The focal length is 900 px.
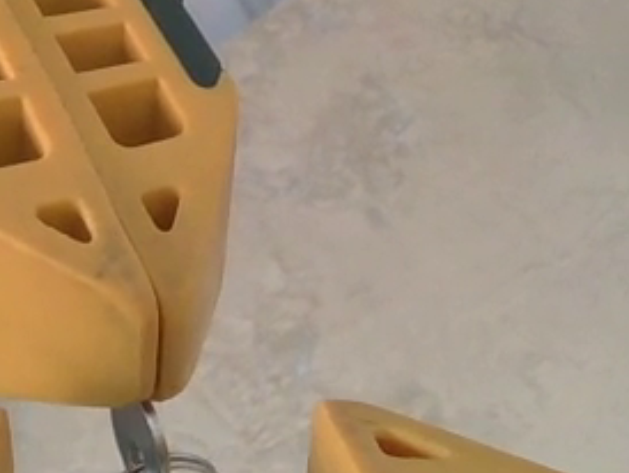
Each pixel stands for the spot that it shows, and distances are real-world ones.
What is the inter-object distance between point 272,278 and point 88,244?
46.9 cm

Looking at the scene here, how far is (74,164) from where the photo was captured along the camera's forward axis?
96mm

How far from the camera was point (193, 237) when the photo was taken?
9.8 centimetres

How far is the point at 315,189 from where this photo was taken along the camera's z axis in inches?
23.39

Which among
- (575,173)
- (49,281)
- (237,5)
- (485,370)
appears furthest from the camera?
(237,5)

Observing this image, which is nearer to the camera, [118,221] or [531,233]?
[118,221]

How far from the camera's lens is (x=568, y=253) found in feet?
1.593

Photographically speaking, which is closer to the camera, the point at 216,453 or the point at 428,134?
the point at 216,453

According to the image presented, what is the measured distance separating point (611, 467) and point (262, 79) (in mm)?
394

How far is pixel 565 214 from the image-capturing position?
19.71 inches

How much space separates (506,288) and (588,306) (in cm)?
4.2

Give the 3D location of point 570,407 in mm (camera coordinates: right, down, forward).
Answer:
(111, 74, 435)

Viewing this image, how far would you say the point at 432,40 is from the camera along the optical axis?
640 millimetres

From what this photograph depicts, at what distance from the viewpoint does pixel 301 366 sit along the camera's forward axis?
0.509m

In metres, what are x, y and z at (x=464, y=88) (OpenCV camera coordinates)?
(0.095, -0.097, 0.595)

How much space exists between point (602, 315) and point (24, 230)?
1.326 ft

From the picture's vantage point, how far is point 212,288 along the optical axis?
0.102 metres

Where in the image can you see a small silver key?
(141, 442)
